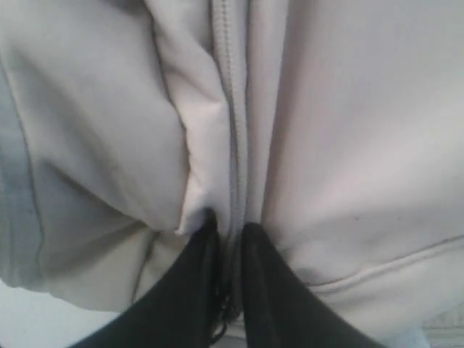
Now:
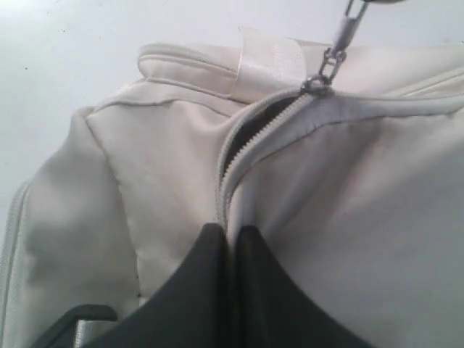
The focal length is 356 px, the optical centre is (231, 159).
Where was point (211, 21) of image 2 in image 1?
out of view
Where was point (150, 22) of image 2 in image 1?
out of view
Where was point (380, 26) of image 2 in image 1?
out of view
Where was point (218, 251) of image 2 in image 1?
on the gripper
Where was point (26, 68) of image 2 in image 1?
out of view
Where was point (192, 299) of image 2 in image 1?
on the gripper
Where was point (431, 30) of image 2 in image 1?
out of view
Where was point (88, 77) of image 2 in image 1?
out of view
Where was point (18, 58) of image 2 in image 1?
out of view
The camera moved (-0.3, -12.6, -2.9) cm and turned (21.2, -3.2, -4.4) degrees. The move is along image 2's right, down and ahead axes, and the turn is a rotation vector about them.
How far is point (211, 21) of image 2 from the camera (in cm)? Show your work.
In image 1: out of view, so can't triangulate
Depth ≈ 36.5 cm
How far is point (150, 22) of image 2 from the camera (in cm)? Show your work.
In image 1: out of view, so can't triangulate
Depth ≈ 36.3 cm
